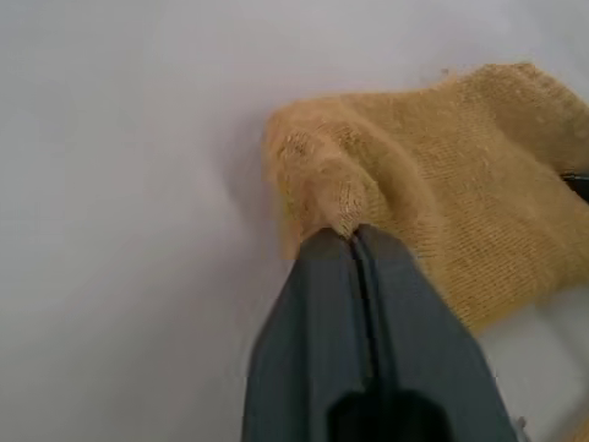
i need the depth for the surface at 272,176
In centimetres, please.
11.5 centimetres

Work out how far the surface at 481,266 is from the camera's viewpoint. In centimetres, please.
12.1 centimetres

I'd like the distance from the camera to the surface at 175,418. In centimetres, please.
8.4 centimetres

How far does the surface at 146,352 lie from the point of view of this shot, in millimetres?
88 millimetres

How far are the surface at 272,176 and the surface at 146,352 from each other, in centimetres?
4.8 centimetres

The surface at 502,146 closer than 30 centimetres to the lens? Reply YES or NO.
YES

